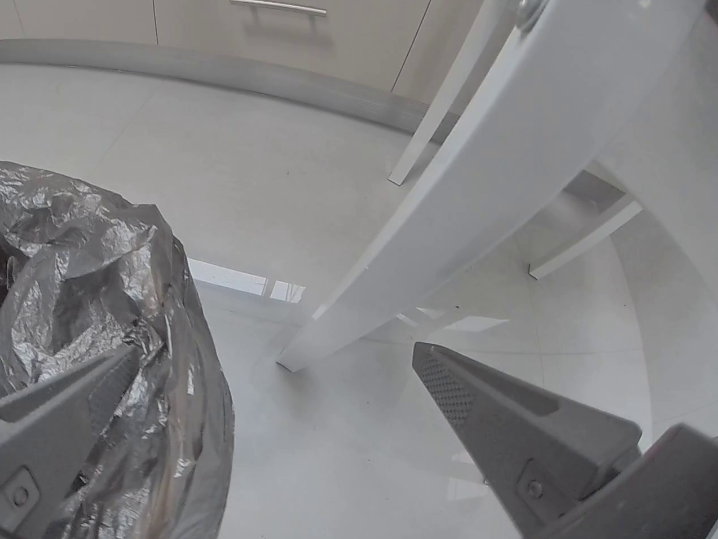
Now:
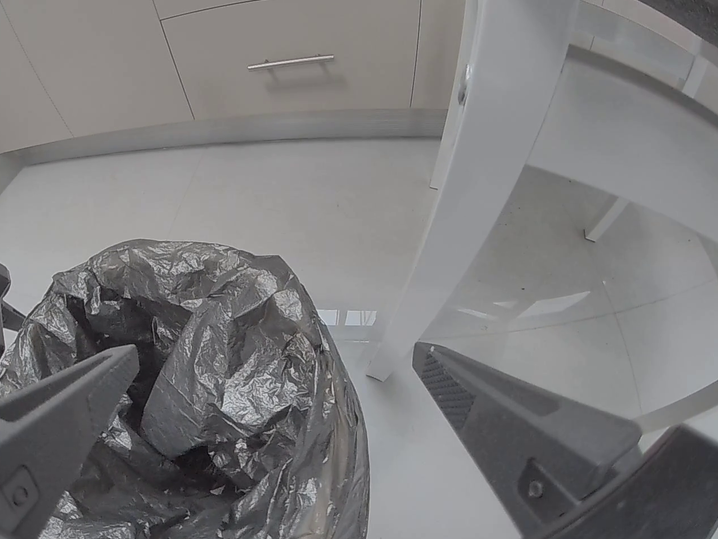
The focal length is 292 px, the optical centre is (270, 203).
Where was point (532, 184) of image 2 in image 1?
hidden
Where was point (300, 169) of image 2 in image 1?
[257, 126]
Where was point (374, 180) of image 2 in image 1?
[333, 158]
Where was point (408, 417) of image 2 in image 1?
[312, 419]
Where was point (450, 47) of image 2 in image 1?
[452, 42]
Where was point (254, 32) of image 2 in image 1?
out of view
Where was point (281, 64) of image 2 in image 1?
[267, 5]
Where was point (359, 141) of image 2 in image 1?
[328, 114]
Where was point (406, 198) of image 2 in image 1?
[361, 185]
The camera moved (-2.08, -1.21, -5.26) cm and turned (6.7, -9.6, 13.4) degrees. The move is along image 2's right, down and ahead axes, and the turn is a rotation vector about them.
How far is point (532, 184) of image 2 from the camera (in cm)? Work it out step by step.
In image 1: hidden, so can't triangulate
Depth ≈ 48.7 cm
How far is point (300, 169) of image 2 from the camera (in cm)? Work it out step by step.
In image 1: (257, 126)
Lens distortion: small
Without the rotation = (257, 126) rotated by (-6.7, 9.6, -13.4) degrees = (292, 161)
Disparity in x = 292 - 300 = -8 px, too small to triangulate
Depth ≈ 62.8 cm
